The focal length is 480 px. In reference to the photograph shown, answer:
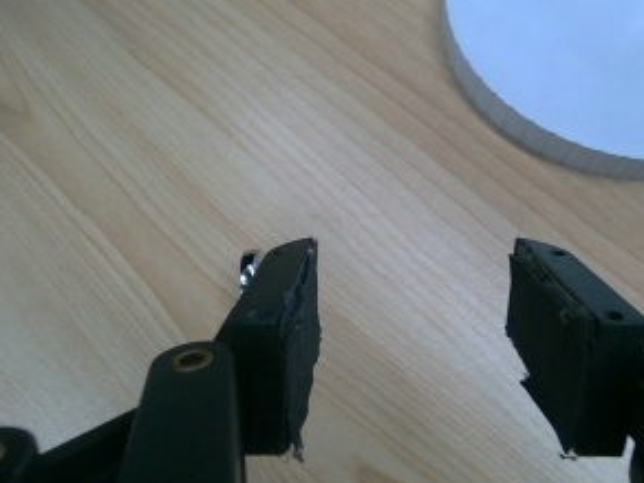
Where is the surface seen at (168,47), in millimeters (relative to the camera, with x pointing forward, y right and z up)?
(243, -73, 94)

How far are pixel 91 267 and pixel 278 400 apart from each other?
0.510 feet

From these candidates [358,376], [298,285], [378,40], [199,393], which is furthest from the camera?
[378,40]

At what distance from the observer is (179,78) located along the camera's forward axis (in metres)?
0.235

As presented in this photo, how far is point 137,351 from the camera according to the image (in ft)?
0.619

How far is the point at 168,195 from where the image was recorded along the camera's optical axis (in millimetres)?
212

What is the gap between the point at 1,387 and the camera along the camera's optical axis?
0.189 m

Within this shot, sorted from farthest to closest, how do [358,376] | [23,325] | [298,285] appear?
[23,325] > [358,376] > [298,285]

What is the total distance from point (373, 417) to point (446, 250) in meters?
0.071

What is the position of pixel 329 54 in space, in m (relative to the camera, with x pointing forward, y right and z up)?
(0.233, 0.004, 0.090)

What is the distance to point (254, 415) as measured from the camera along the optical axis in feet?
0.248

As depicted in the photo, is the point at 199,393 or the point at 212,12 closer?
the point at 199,393

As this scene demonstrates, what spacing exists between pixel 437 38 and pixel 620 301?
194 mm

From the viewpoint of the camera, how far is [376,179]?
0.672ft

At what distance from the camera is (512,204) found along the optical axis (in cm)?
19.5

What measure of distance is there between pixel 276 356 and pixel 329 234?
0.417 feet

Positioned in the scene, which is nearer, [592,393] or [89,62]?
[592,393]

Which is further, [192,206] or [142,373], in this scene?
[192,206]

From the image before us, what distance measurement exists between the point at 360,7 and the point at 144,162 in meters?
0.130

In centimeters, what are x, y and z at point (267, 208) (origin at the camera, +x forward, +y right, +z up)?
(20.5, -2.2, 1.4)

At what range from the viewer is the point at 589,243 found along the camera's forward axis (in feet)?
0.607

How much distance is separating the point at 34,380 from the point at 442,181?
0.176 meters

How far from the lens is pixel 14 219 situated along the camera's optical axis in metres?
0.215
